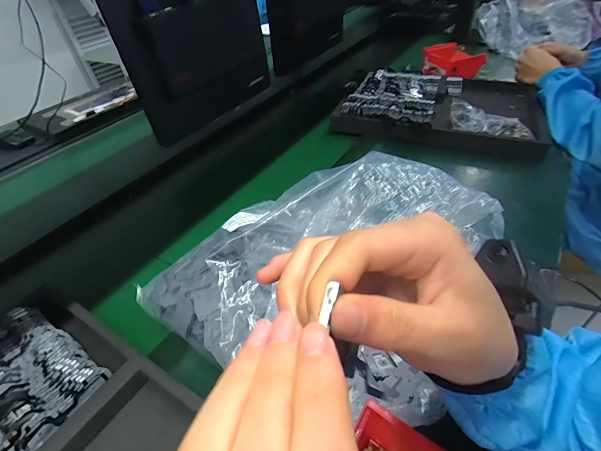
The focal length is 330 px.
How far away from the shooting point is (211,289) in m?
0.382

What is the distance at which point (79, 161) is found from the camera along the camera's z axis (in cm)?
83.2

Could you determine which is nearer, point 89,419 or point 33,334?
point 89,419

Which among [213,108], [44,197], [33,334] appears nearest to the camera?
[33,334]

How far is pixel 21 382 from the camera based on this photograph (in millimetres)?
341

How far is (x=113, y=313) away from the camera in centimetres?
46.9

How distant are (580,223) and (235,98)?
33.60 inches

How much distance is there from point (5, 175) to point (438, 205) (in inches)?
37.10

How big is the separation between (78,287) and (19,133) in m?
0.425

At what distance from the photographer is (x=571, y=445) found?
229 millimetres

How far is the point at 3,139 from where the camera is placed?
0.839 meters

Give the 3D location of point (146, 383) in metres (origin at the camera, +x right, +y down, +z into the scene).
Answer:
(-0.157, 0.161, 0.336)

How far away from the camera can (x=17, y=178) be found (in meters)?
0.771

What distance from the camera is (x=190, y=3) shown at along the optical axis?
0.608m

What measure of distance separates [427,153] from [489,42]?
0.596m

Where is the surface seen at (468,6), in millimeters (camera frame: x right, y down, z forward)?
(487, -635, 956)

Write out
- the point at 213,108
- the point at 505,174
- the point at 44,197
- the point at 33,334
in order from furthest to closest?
the point at 44,197 → the point at 213,108 → the point at 505,174 → the point at 33,334

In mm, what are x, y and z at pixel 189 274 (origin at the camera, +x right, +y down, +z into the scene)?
(-139, 61, 414)

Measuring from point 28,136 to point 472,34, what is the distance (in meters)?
1.286

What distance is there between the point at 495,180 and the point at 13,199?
1.055 meters

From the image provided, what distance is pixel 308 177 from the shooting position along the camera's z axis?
430 millimetres

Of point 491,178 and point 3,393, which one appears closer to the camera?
point 3,393

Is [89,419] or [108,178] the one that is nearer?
[89,419]
